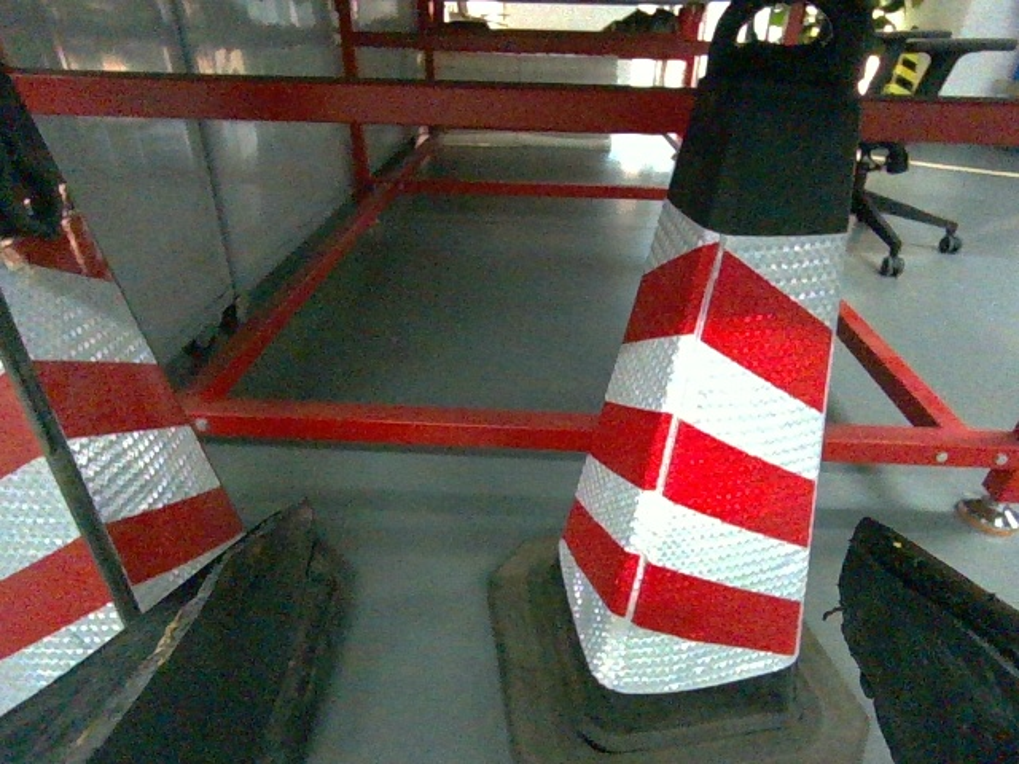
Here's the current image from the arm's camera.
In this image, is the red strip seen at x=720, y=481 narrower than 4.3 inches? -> yes
